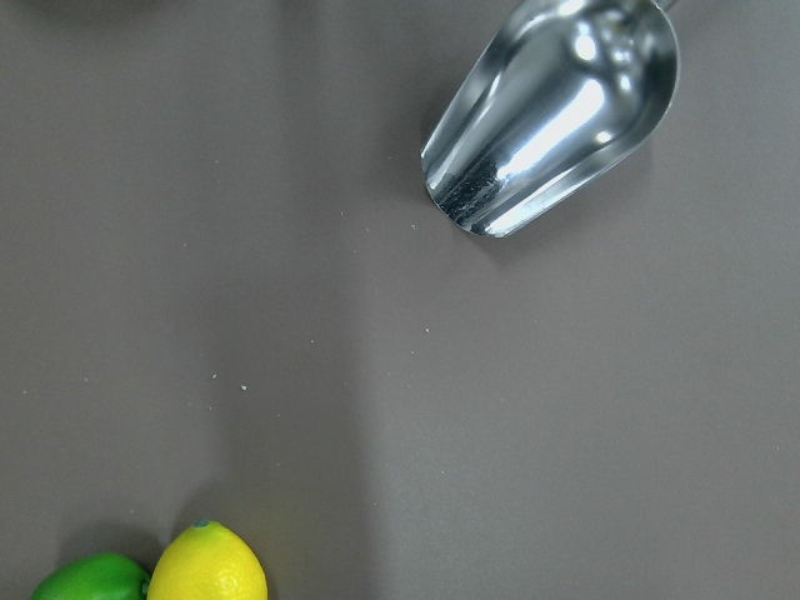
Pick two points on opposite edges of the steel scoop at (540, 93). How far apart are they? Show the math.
Real span ≈ 9.5 cm
Edge pixels: (484, 51), (625, 157)
Span in pixels = √((625 - 484)² + (157 - 51)²) = 176 px
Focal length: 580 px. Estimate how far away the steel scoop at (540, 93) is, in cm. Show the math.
Depth = focal length × real span / span in pixels = 580 × 9.5 / 176 = 31.3 cm
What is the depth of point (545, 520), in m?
0.35
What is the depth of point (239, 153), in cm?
35.2
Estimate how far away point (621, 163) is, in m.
0.34
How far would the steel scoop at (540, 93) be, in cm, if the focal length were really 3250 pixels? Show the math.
Depth = focal length × real span / span in pixels = 3250 × 9.5 / 176 = 175.4 cm
